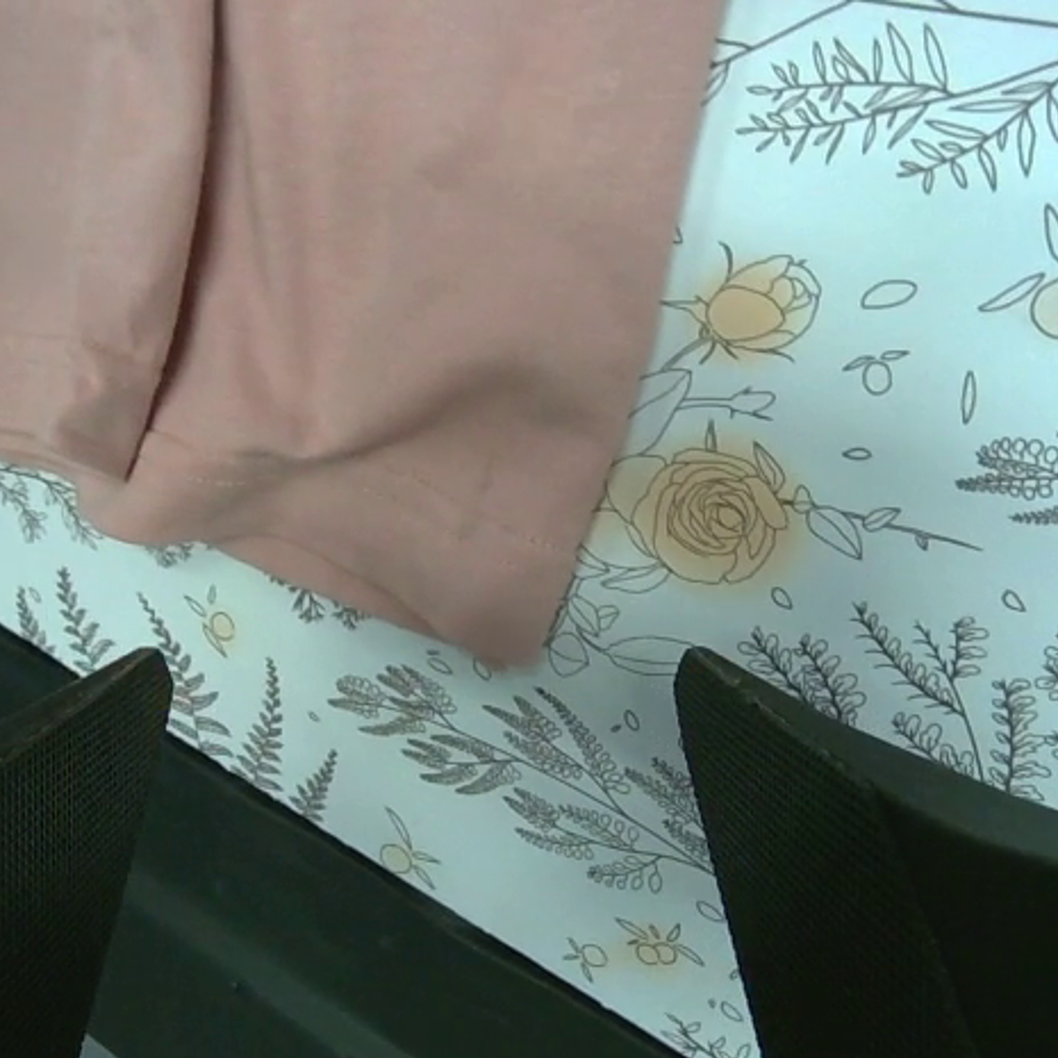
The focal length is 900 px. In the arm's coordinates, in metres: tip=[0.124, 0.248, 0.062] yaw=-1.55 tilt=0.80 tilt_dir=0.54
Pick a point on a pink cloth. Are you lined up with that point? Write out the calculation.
Pink cloth: pixel (299, 274)
Spot straight below the gripper: (524, 606)
Gap right in the image ~ -0.050 m
Gap up in the image ~ 0.069 m
Image right, in the arm's axes = (cos(yaw), sin(yaw)) = (cos(-1.55), sin(-1.55)) = (0.021, -1.000)
Image up, in the arm's axes = (-sin(yaw), cos(yaw)) = (1.000, 0.021)
Move = gap right * image right + gap up * image up = -0.050 * (0.021, -1.000) + 0.069 * (1.000, 0.021) = (0.068, 0.051) m
Goal = tip + move = (0.124, 0.248) + (0.068, 0.051) = (0.192, 0.299) m
Length of the move = sqrt(0.068**2 + 0.051**2) = 0.085 m
Lined up (within 0.02 m)? 0.085 >= 0.02, so no
